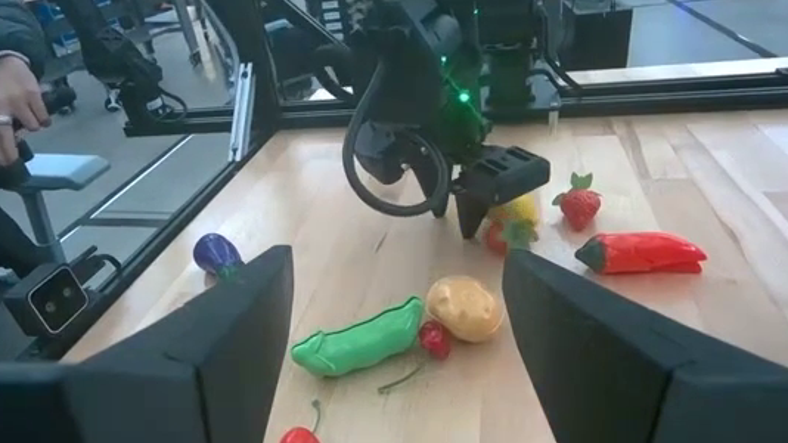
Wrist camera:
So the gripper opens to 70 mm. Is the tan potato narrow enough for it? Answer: Yes.
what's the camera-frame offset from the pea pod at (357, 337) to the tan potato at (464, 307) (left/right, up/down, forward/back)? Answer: Right 71 mm, then up 20 mm, then forward 1 mm.
